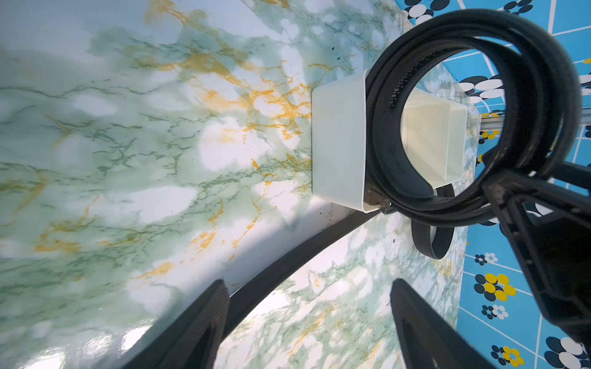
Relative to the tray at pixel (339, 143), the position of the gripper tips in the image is lower.
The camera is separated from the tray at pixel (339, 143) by 19.8 cm.
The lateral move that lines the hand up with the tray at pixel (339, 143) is 3.3 cm right.
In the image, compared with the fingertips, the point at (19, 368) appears lower.
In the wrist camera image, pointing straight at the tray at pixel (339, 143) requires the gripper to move up.
